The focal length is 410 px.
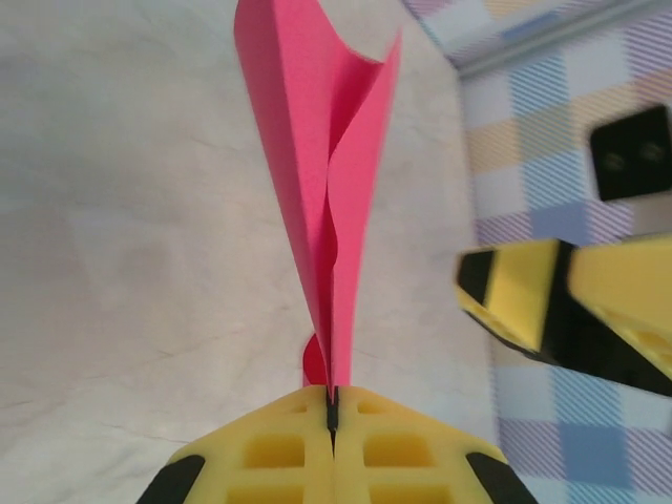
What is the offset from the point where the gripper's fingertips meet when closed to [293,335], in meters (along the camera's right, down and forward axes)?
(-0.027, 0.024, 0.205)

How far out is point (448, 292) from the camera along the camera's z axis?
55.7cm

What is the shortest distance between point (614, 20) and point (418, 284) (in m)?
0.535

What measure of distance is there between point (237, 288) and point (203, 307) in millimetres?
29

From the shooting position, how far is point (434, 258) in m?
0.531

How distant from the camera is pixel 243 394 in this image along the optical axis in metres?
0.254

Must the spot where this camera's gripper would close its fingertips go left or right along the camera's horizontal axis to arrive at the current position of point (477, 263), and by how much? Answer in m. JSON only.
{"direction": "right", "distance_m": 0.067}

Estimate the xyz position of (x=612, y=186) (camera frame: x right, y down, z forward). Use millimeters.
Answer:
(140, -33, 202)

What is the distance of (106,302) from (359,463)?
0.577 feet

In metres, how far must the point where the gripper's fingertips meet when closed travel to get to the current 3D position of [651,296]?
0.098

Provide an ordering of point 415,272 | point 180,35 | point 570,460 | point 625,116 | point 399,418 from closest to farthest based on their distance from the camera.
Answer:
point 399,418
point 625,116
point 180,35
point 415,272
point 570,460

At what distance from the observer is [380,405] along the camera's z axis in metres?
0.079

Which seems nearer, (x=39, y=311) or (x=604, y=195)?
(x=39, y=311)

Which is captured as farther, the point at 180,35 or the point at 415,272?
the point at 415,272

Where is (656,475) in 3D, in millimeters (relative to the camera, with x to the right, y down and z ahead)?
(455, 309, 570)

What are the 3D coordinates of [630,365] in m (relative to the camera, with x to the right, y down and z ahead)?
(0.131, 0.049, 0.178)

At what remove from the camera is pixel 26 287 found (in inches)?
6.73

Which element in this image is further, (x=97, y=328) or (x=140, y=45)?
(x=140, y=45)

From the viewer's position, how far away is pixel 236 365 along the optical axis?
0.253m

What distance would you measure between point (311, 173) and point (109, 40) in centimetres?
19.6

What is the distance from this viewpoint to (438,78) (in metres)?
0.654

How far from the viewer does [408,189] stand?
0.496 metres

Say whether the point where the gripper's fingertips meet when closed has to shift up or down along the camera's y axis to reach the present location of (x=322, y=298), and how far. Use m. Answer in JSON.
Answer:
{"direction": "up", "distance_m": 0.026}

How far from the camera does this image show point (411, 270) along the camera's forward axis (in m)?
0.471

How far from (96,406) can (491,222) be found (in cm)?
67.6

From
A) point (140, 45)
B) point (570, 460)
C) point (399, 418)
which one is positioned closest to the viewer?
point (399, 418)
